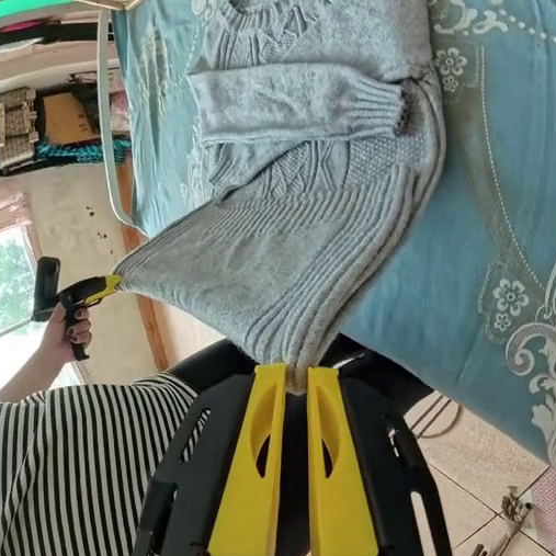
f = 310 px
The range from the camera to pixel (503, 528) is 73.4 centimeters.
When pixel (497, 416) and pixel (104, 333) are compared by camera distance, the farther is pixel (104, 333).
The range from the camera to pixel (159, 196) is 100.0 centimeters.
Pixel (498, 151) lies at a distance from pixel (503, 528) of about 138.1 centimeters.
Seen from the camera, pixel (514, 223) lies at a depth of 27.8 centimeters.
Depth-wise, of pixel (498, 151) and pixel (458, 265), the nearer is pixel (498, 151).
